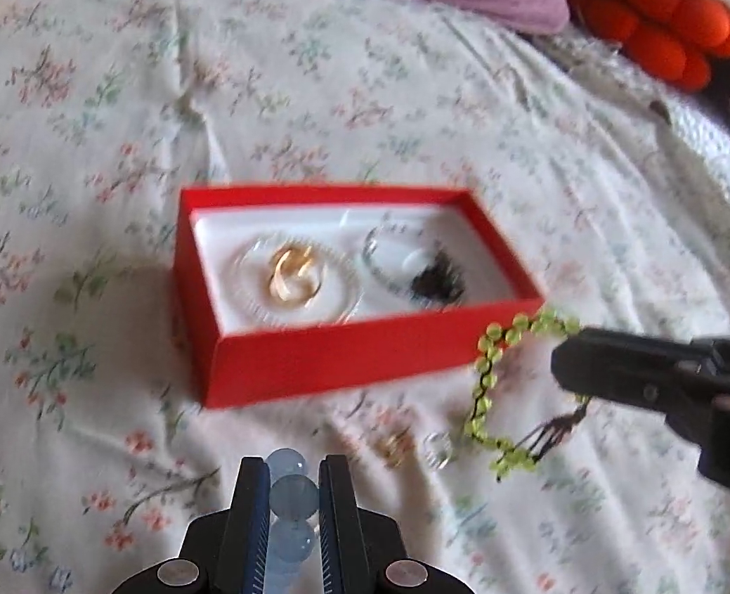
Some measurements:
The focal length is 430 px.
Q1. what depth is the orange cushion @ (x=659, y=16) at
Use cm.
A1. 72.4 cm

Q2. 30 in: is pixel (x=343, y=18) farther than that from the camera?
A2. nope

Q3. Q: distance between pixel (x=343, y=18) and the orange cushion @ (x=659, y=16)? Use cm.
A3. 66.2 cm

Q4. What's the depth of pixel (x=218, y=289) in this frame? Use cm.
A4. 22.8 cm

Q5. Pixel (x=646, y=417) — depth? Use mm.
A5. 323 mm

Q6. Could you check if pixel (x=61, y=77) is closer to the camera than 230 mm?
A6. nope

